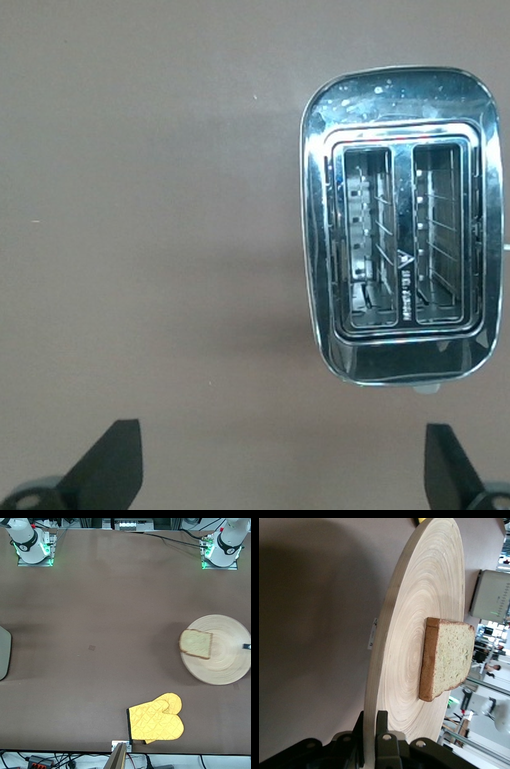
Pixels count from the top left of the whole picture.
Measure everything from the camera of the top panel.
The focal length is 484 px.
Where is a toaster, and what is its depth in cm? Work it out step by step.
Position in the image: (403, 238)
Opposite edges: (397, 67), (408, 384)
Apparent size = sqrt((408 - 397)^2 + (384 - 67)^2) = 317 px
True size: about 24.7 cm
Depth = focal length * true size / apparent size = 484 * 24.7 / 317 = 37.7 cm
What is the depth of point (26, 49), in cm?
52.8
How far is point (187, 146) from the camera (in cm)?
54.4
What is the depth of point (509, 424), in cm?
60.0
